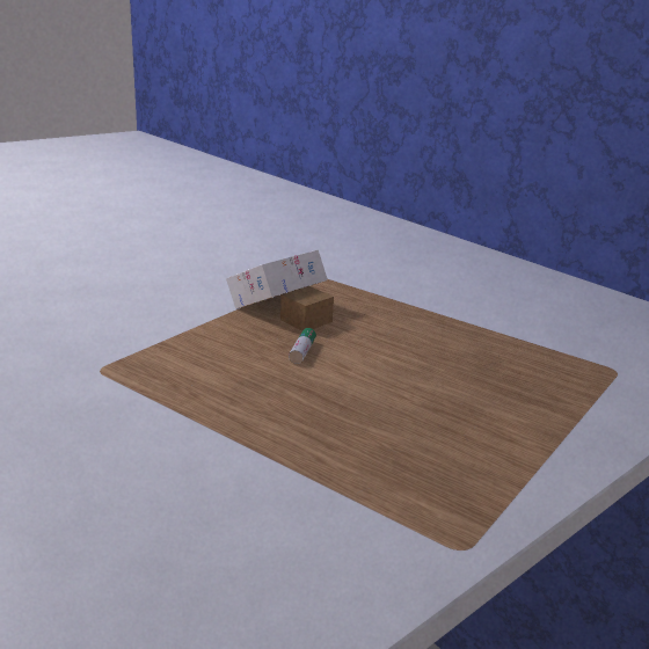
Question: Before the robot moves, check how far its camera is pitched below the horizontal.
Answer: 25 deg.

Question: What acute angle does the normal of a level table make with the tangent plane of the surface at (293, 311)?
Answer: 0 deg.

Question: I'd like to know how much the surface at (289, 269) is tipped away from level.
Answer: 60 deg.

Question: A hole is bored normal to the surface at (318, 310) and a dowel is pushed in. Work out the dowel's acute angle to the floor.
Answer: 0 deg.

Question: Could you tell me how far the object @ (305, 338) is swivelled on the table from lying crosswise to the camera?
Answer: 77 deg.

